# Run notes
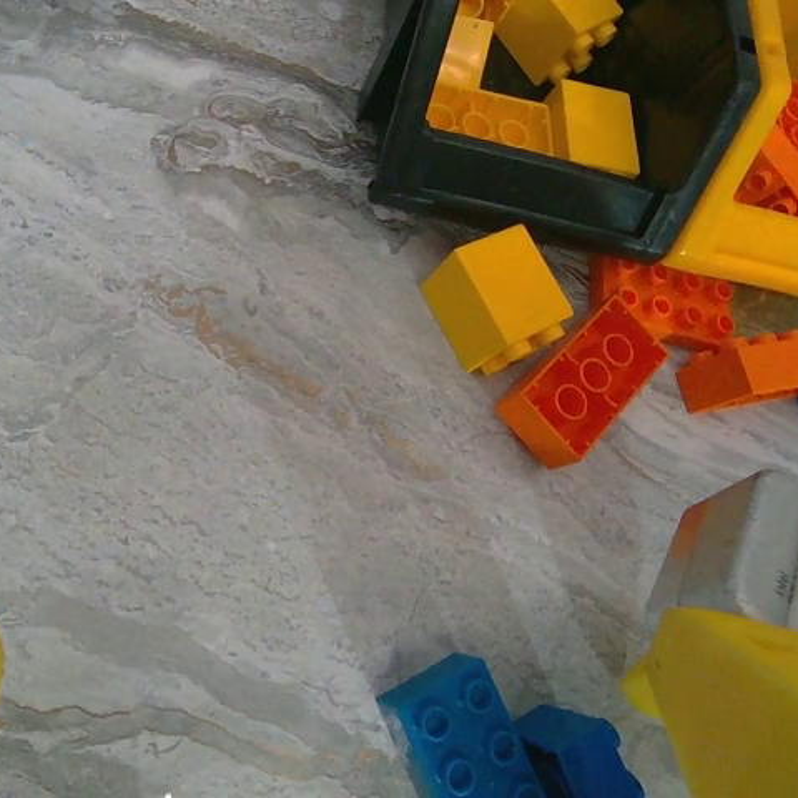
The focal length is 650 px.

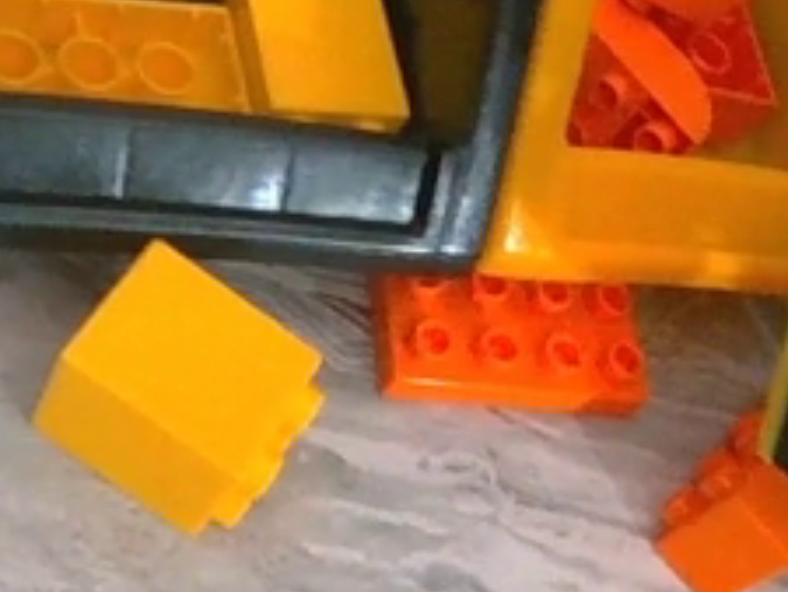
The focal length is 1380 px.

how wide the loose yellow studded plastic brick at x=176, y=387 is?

1.7 in

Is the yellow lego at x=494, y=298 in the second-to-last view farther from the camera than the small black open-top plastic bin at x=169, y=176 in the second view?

no

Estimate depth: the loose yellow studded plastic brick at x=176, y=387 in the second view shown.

9.6 in

